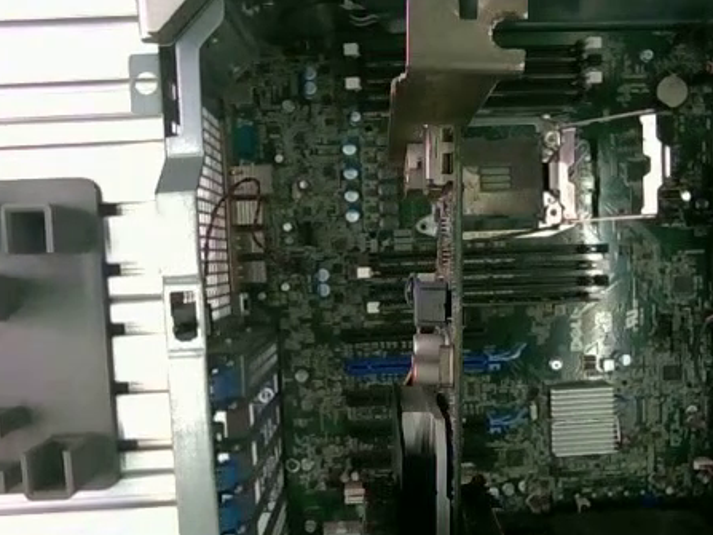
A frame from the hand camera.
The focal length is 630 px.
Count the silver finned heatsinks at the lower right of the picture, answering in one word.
One

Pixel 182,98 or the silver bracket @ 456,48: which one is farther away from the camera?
Pixel 182,98.

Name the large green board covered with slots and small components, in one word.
Motherboard

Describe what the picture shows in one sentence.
The inside of an open computer case, with a green motherboard, an expansion card held edge-on in front of it, and a metal chassis on the left.

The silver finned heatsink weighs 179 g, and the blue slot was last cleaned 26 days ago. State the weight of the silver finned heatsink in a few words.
179 g

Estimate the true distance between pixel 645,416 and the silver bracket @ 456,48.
34.9 centimeters.

